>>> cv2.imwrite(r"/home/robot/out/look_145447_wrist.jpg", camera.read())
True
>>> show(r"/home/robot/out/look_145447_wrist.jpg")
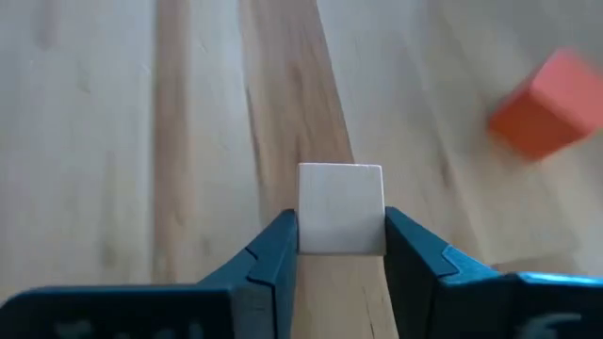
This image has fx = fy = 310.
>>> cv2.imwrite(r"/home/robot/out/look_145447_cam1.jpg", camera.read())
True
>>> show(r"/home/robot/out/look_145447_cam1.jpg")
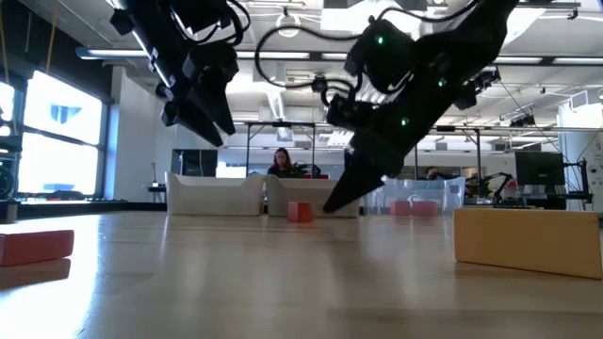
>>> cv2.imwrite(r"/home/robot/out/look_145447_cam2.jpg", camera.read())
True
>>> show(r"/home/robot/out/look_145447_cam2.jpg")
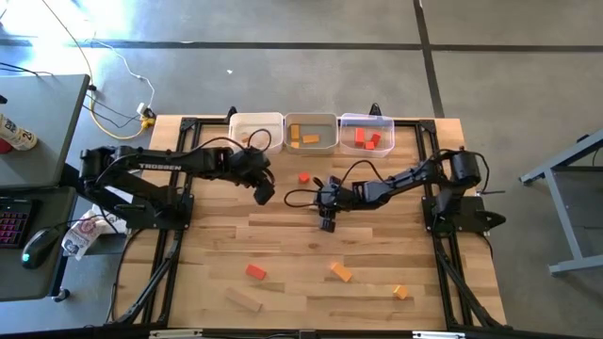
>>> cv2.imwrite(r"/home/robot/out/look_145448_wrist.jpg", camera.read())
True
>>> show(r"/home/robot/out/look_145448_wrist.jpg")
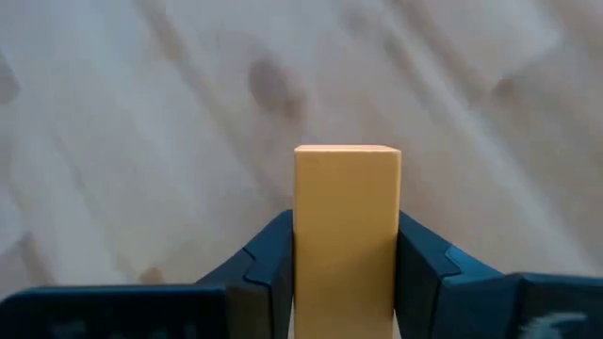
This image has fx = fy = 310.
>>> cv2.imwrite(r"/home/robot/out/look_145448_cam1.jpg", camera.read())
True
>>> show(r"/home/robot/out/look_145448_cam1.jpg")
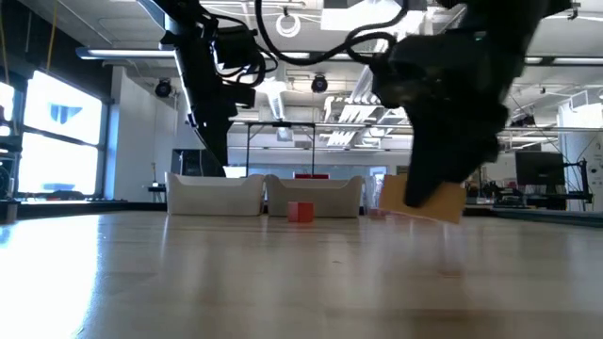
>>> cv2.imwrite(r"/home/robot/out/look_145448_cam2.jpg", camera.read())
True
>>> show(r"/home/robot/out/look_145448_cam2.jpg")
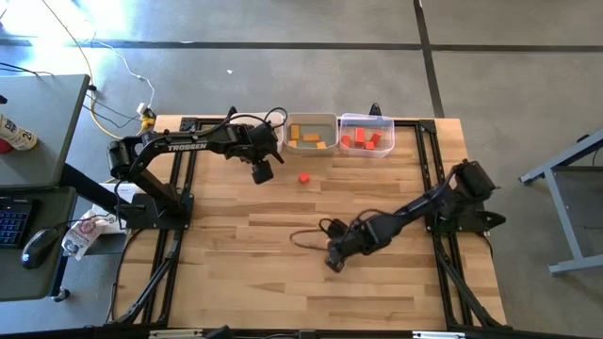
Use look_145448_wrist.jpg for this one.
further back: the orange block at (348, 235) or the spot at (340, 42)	the spot at (340, 42)
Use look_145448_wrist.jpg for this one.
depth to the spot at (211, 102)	14.7 cm
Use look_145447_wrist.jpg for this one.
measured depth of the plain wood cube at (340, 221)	9.7 cm
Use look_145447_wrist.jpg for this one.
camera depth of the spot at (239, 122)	14.0 cm
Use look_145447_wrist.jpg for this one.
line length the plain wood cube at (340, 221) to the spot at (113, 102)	11.9 cm
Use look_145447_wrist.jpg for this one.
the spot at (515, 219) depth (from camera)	13.0 cm
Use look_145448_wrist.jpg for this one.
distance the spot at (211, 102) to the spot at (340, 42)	6.7 cm
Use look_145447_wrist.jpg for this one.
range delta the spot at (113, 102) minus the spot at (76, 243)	2.4 cm
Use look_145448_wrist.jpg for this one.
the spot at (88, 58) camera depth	16.3 cm
